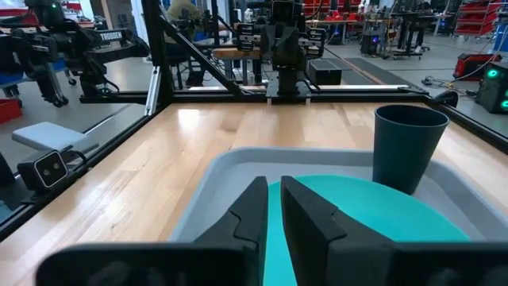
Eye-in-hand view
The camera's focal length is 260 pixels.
Operator: I need the approach-axis distance from the fingertips to the cup seen at 411,141.
Robot: about 185 millimeters
Operator: Looking at the image, is the cup seen at 411,141 situated on the gripper's left or right?
Robot: right
